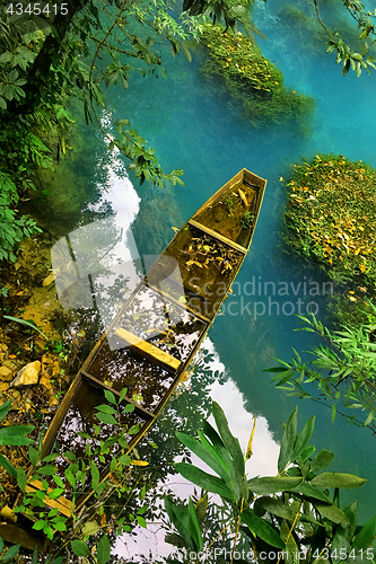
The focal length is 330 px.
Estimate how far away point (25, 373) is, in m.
2.69
